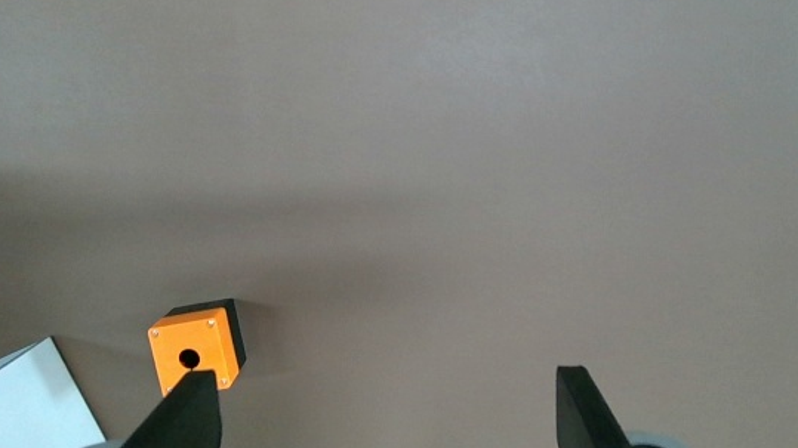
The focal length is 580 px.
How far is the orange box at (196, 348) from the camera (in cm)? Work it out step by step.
Physical size ≈ 9.0 cm
Endpoints: (154, 357), (242, 340)
Apparent size = √((242 - 154)² + (357 - 340)²) = 90 px
Distance = focal length · physical size / apparent size = 580 · 9.0 / 90 = 58.0 cm
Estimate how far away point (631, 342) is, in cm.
66.8
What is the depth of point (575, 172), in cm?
64.2
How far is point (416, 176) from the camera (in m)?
0.638
